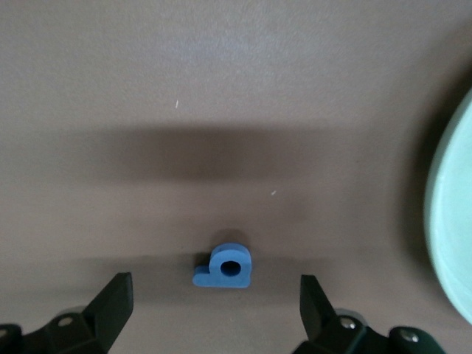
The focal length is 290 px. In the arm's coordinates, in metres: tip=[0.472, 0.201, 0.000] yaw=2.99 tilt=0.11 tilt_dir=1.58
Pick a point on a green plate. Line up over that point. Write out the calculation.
Green plate: pixel (448, 206)
Spot straight below the gripper: (219, 282)
Offset right in the picture ≈ 0.126 m
Offset up in the picture ≈ 0.044 m
Picture right, in the arm's axes = (cos(yaw), sin(yaw)) = (cos(2.99), sin(2.99)) = (-0.989, 0.151)
Picture up, in the arm's axes = (-sin(yaw), cos(yaw)) = (-0.151, -0.989)
Move = offset right × picture right + offset up × picture up = 0.126 × (-0.989, 0.151) + 0.044 × (-0.151, -0.989) = (-0.131, -0.024) m
Target = tip + move = (0.472, 0.201) + (-0.131, -0.024) = (0.341, 0.177) m
Length of the move = √((-0.131)² + (-0.024)²) = 0.133 m
Already lined up (within 0.02 m)? 0.133 ≥ 0.02, so no
